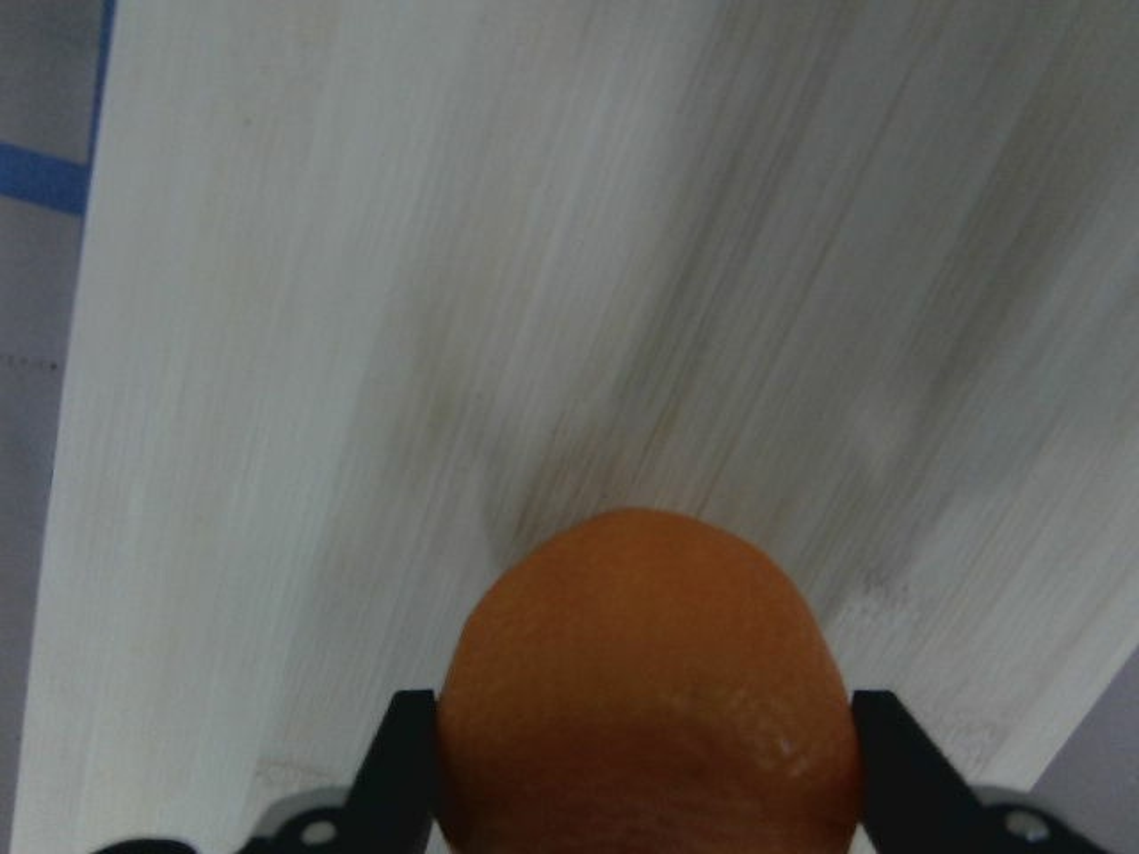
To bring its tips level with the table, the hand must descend three centimetres.
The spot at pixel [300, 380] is zero centimetres above the table.
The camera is fifteen centimetres above the table.
